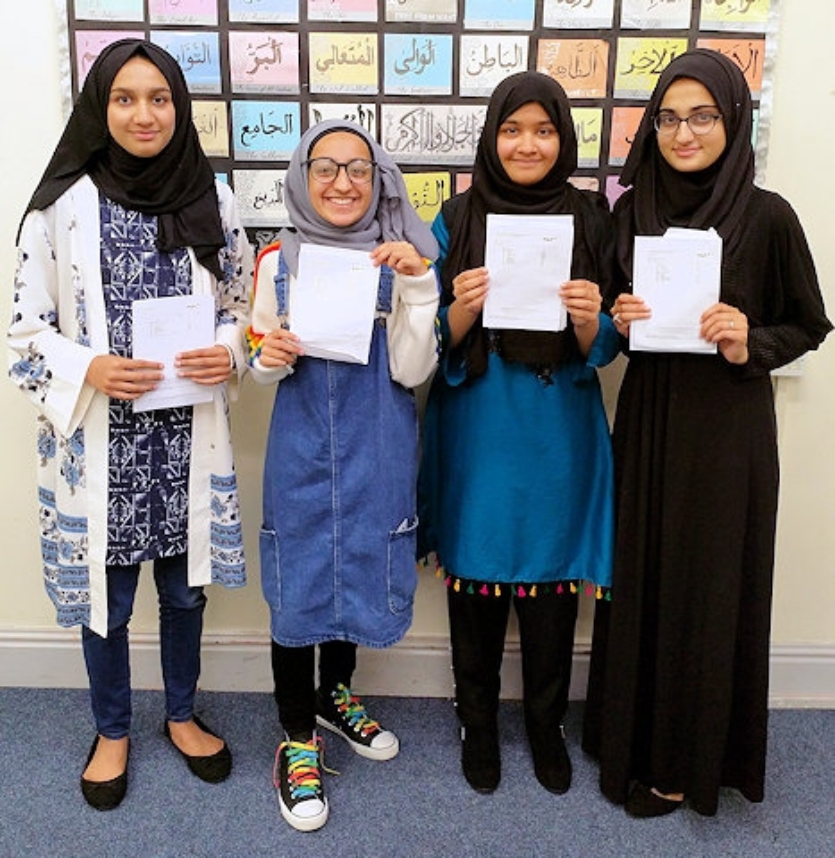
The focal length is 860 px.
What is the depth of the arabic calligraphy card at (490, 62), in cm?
192.8
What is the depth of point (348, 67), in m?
1.93
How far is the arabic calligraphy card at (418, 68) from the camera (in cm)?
193.2
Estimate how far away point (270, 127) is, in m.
1.96
